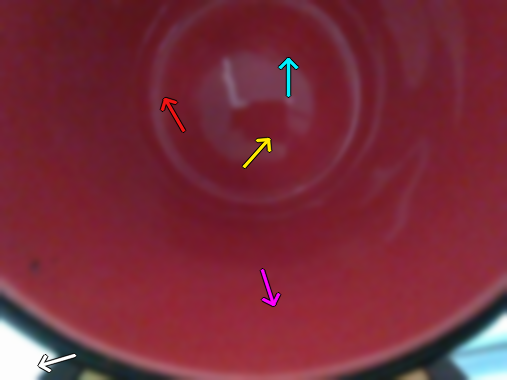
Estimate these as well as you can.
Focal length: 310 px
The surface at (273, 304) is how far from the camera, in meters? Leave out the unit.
0.071
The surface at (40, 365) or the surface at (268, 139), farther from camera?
surface at (40, 365)
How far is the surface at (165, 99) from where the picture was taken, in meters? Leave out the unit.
0.128
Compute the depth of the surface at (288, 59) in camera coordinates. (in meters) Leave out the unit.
0.128
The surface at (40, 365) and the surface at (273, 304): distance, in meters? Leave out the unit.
0.148
